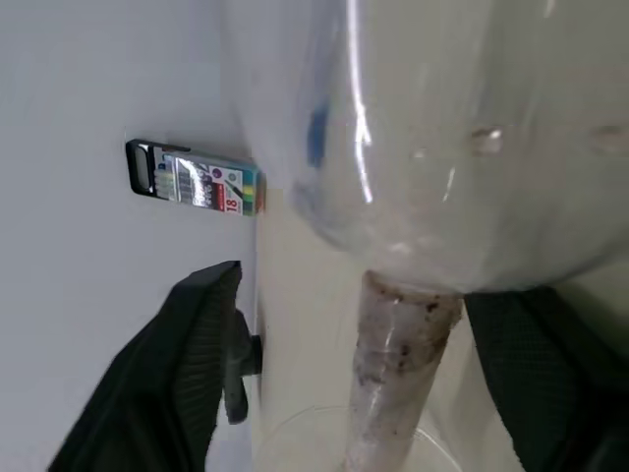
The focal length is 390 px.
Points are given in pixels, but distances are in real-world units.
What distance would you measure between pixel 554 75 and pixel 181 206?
0.579 m

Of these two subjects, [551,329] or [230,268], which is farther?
[230,268]

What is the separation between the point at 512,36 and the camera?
6.9 centimetres

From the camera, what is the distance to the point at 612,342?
0.068m

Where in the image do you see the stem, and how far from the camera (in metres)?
(392, 374), 0.087 metres

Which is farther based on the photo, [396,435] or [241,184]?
[241,184]

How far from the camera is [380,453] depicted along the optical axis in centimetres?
9.9

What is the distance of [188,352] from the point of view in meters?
0.067

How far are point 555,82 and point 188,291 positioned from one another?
0.077 meters

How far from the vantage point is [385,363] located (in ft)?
0.283

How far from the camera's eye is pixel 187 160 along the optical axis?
0.500m

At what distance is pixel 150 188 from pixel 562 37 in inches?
21.82

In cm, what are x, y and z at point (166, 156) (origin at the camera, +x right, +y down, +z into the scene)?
(-18.9, -10.4, 51.0)

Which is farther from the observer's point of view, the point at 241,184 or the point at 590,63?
the point at 241,184

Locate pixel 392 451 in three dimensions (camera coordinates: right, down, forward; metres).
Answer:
(0.021, 0.055, 0.098)

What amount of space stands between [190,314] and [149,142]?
1.652 ft

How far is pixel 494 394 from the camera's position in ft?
0.284

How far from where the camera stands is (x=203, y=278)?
0.085m
